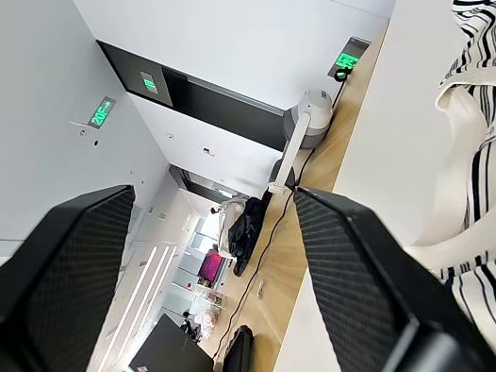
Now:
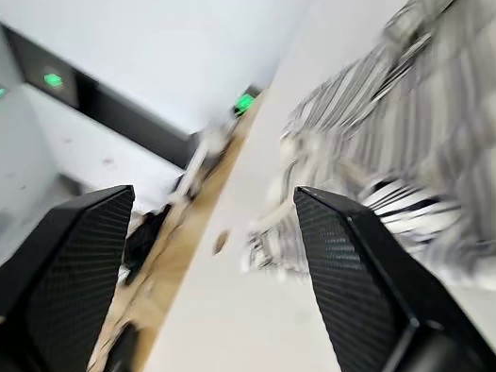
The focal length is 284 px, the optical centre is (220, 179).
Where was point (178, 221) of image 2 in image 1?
[283, 212]
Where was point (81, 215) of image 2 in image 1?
on the gripper
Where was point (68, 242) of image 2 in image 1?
on the gripper
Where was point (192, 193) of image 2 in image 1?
[294, 179]
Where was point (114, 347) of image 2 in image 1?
[229, 356]
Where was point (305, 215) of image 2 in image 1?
on the gripper
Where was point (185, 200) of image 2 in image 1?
[286, 188]
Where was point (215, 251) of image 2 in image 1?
hidden
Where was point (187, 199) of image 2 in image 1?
[289, 187]
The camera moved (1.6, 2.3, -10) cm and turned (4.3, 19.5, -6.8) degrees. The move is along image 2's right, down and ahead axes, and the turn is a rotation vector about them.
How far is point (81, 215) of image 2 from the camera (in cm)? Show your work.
Same point in image 1: it moves with the camera, so can't triangulate
Depth ≈ 7.1 cm
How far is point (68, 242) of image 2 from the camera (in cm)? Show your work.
Same point in image 1: it moves with the camera, so can't triangulate
Depth ≈ 6.4 cm
